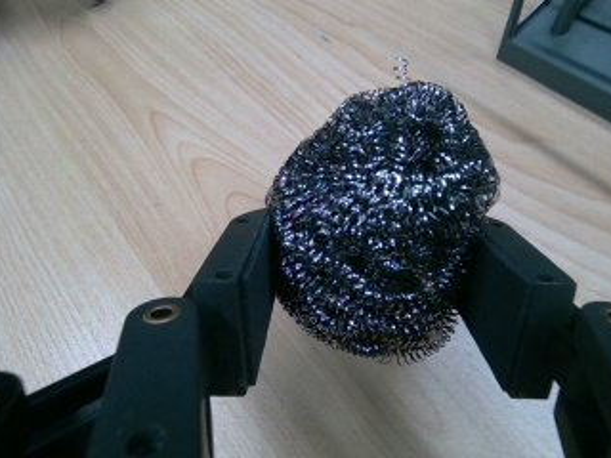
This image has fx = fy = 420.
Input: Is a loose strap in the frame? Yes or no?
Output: no
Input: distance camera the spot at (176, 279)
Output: 0.169 metres
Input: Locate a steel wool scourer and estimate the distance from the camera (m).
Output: (384, 220), 0.074 metres
